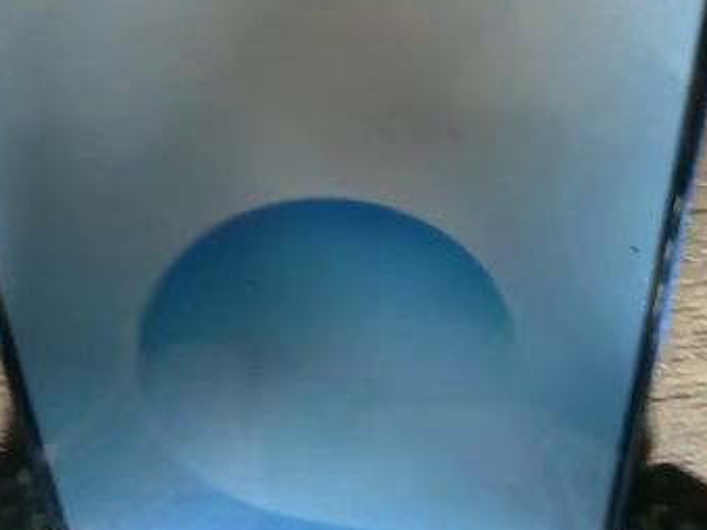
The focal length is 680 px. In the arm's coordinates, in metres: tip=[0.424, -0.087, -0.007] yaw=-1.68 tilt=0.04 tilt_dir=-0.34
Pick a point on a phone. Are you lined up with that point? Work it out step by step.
Phone: at (315, 113)
Spot straight below the gripper: (340, 493)
Gap right in the picture ≈ -0.003 m
Gap up in the picture ≈ 0.055 m
Picture right, in the arm's axes = (cos(yaw), sin(yaw)) = (cos(-1.68), sin(-1.68)) = (-0.109, -0.994)
Picture up, in the arm's axes = (-sin(yaw), cos(yaw)) = (0.994, -0.109)
Move = gap right · picture right + gap up · picture up = -0.003 · (-0.109, -0.994) + 0.055 · (0.994, -0.109) = (0.055, -0.003) m
Goal = tip + move = (0.424, -0.087) + (0.055, -0.003) = (0.479, -0.090) m
Length of the move = √(0.055² + (-0.003)²) = 0.055 m
Lined up (within 0.02 m)? 0.055 ≥ 0.02, so no
